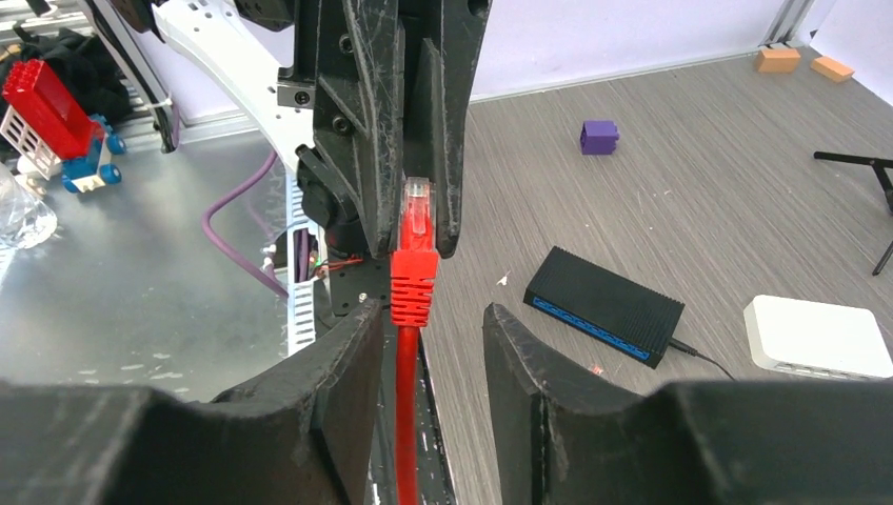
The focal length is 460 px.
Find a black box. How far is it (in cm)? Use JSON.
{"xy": [624, 315], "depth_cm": 43.4}
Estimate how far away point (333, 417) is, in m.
0.075
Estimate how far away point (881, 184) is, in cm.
52.2
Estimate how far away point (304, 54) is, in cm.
17.6
